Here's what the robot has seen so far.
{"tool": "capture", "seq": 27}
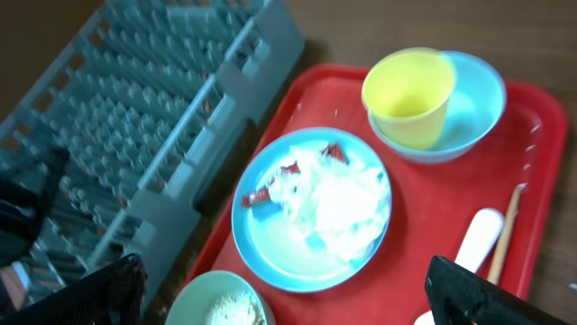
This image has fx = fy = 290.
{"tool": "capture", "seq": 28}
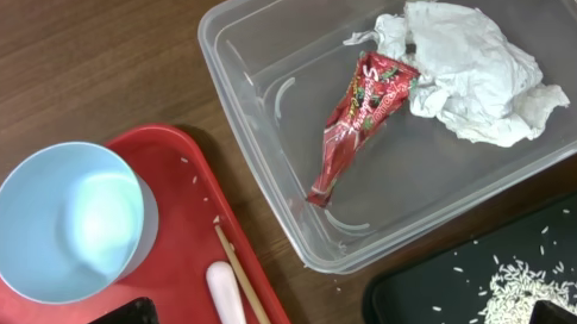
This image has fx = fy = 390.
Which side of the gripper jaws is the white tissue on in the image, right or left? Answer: right
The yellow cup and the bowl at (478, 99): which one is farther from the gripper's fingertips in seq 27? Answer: bowl
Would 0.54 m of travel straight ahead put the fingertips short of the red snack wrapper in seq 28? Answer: no
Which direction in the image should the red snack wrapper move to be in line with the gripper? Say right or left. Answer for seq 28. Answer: left
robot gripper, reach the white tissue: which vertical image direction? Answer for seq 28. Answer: up
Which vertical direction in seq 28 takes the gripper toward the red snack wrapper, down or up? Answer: up
